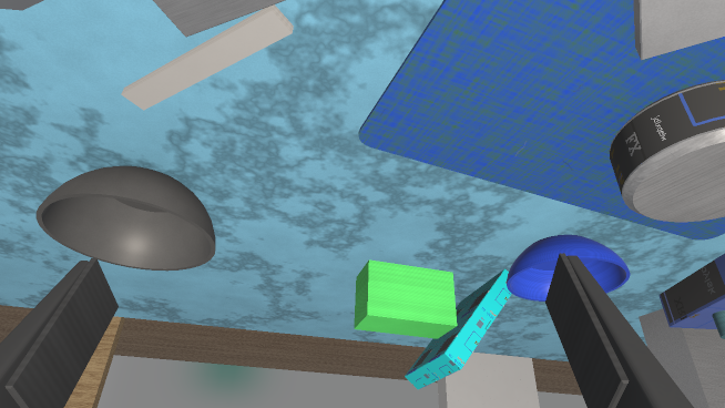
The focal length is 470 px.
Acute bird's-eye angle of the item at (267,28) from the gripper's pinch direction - 31°
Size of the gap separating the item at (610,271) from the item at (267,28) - 9.5 in
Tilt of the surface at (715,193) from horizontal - 0°
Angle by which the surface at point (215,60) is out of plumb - 90°
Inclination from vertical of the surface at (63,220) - 22°
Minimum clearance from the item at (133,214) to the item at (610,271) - 8.6 in
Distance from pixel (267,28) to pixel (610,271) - 12.8 in
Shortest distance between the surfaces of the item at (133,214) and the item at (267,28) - 1.8 in
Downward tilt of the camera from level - 31°
